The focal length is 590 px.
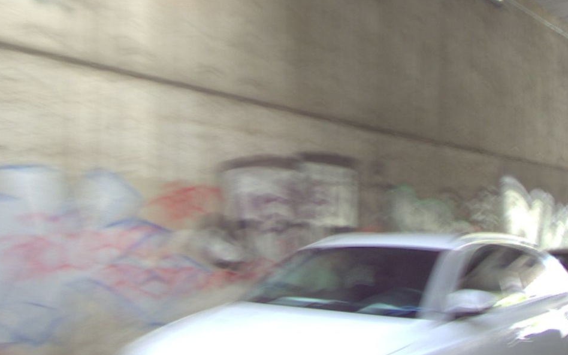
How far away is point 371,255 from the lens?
13.0 feet

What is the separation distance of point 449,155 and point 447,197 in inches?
21.3

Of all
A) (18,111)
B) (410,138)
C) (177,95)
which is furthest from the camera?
(410,138)

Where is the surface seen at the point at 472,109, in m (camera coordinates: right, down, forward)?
(2.64, -0.90, 8.72)

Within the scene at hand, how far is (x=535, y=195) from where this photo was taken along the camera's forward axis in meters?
10.1

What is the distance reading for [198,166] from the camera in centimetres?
523

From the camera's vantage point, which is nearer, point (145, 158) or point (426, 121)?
point (145, 158)

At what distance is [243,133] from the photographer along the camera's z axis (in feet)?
18.5

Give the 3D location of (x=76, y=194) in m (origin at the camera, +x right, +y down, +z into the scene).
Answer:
(-1.57, 0.12, 4.40)

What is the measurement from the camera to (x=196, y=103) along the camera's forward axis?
5.25 meters

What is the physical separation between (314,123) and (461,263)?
2.82 metres

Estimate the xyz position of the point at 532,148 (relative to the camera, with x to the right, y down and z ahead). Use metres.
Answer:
(4.01, -0.42, 10.02)

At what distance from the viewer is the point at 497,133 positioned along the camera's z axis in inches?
361

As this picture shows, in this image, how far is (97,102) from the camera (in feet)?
15.1

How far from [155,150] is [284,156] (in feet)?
4.93

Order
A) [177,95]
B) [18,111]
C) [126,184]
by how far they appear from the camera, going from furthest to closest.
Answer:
[177,95] > [126,184] > [18,111]

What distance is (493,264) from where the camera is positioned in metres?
4.16

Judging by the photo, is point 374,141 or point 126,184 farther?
point 374,141

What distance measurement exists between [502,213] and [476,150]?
1193 millimetres

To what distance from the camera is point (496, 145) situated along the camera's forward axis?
9148 mm

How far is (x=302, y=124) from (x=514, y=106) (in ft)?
15.9

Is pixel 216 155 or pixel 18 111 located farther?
pixel 216 155

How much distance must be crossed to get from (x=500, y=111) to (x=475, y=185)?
1.35 m
